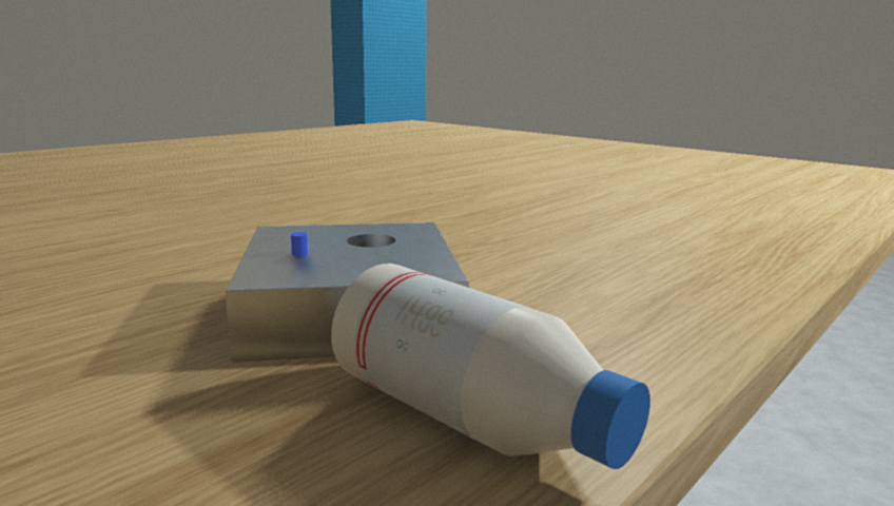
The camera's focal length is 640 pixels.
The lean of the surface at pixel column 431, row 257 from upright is 90°.
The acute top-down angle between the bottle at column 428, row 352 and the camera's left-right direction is 43°.
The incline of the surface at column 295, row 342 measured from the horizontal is 90°.
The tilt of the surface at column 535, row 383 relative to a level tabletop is 60°.
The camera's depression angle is 17°.
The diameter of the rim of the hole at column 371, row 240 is 30 mm.
